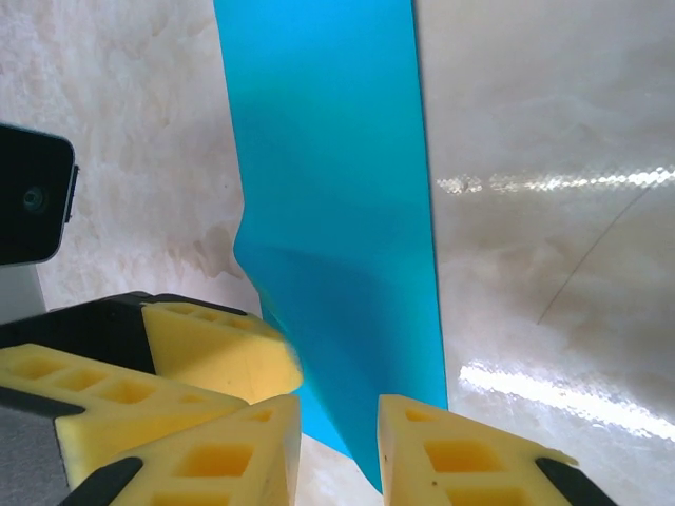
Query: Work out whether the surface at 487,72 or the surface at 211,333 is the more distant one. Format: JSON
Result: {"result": "surface at 211,333"}
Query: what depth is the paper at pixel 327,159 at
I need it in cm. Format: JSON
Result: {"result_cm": 14.4}
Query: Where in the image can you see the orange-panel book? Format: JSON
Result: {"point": null}
